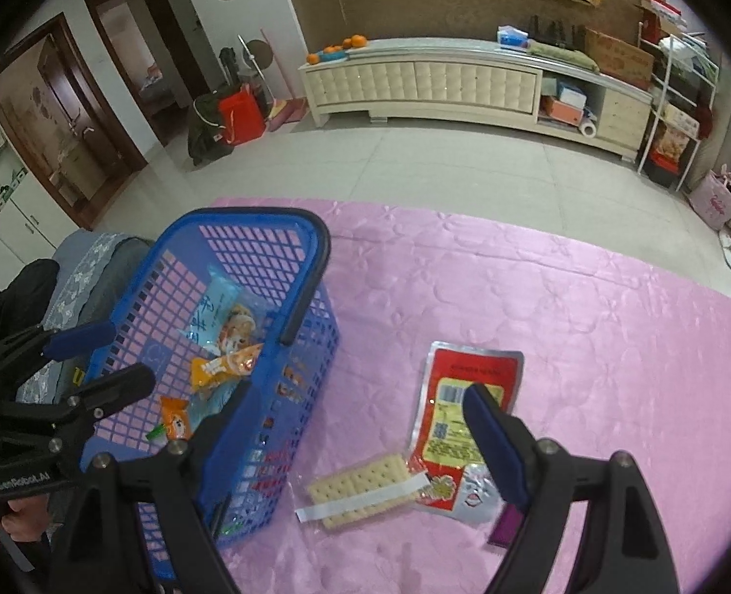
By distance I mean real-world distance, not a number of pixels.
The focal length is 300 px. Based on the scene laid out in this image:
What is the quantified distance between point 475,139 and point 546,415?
1241mm

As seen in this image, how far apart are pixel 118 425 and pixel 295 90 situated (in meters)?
1.951

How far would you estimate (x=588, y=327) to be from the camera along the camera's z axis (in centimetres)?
23.0

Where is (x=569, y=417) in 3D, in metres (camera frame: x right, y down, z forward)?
(0.173, 0.101, 0.194)

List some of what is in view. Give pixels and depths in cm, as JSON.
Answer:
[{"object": "red pouch", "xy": [450, 423], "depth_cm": 21.0}, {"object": "blue basket", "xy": [243, 214], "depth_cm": 20.4}, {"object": "pink cloth", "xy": [554, 315], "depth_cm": 24.5}, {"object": "small purple packet", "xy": [506, 524], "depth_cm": 15.8}, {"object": "orange pack", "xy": [224, 369], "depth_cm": 20.8}, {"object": "cracker pack", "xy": [365, 481], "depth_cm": 19.0}]

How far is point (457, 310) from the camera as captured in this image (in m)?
0.268

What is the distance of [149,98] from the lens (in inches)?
99.11

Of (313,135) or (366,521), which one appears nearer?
(366,521)

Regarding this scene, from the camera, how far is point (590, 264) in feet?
0.864

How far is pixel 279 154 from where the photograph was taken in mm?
1326

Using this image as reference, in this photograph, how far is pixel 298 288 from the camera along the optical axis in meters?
0.158

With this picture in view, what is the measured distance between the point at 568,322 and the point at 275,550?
0.337 metres

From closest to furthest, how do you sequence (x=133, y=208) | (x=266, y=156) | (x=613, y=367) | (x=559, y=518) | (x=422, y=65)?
(x=559, y=518), (x=613, y=367), (x=422, y=65), (x=266, y=156), (x=133, y=208)

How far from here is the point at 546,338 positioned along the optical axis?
23.6 cm

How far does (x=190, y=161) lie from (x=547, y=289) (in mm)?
2122

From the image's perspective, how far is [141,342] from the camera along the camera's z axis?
210mm

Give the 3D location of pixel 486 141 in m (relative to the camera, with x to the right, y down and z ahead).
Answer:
(0.523, -0.677, 1.092)

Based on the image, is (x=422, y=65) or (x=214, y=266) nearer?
(x=214, y=266)
